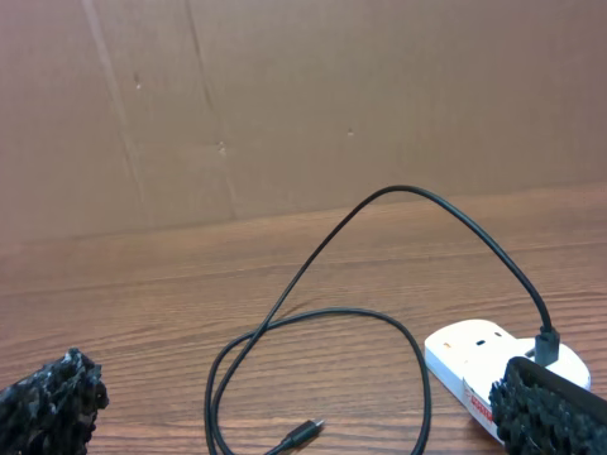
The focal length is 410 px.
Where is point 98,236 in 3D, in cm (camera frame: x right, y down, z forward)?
(-34.4, 1.6, 68.4)

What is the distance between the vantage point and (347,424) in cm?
29.2

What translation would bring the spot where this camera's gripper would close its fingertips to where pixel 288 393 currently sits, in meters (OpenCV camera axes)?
(-0.011, 0.097, 0.230)

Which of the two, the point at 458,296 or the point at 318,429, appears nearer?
the point at 318,429

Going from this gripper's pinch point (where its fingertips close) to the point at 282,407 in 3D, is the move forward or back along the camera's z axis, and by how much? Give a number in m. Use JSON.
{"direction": "forward", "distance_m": 0.218}

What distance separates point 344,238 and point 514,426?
0.458 m

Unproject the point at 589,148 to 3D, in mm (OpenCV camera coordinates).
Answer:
(405, -112, 574)

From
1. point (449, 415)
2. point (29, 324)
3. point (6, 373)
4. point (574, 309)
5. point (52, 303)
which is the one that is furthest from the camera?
point (52, 303)

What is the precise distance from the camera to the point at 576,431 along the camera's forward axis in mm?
70

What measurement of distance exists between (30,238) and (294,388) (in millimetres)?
610

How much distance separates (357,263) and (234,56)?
328 mm

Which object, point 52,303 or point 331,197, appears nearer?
point 52,303

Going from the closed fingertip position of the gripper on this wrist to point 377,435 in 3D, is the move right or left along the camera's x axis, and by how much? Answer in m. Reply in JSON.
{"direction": "right", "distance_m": 0.051}

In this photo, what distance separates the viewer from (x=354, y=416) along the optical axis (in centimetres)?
29.7

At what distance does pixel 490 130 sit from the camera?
0.575 meters

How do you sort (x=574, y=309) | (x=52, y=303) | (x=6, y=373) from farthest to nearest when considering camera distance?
(x=52, y=303) > (x=6, y=373) > (x=574, y=309)

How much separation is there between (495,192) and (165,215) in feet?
1.686

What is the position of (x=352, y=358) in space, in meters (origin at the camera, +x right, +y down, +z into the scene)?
(0.041, 0.111, 0.349)

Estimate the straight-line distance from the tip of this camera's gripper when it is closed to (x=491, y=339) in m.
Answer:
0.261

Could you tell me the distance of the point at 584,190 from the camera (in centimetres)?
56.7

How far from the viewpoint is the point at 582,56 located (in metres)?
0.527

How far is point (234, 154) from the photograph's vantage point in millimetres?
618

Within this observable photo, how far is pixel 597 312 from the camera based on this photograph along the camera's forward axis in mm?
352

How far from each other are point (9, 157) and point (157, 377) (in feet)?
1.655

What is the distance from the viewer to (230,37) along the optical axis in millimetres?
550

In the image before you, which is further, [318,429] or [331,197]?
[331,197]

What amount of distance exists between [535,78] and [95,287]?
64.1 centimetres
